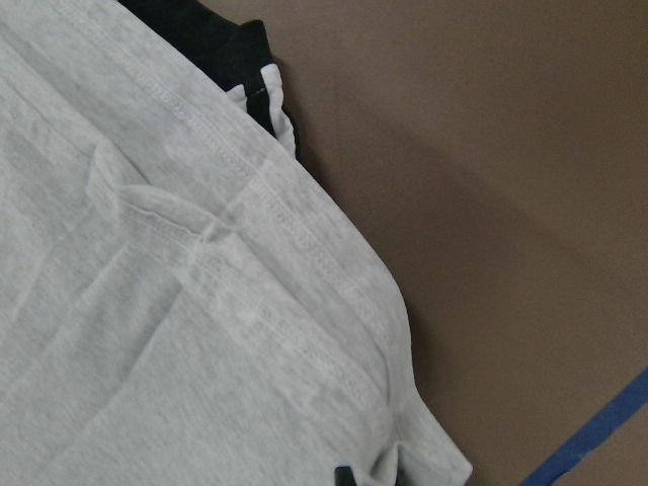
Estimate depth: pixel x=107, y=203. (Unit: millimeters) 208
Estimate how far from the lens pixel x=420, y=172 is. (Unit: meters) 0.196
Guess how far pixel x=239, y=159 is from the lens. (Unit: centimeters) 19.4
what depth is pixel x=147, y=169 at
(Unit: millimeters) 204
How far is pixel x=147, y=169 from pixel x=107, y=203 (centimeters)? 2.4
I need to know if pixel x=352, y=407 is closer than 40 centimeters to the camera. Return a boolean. True
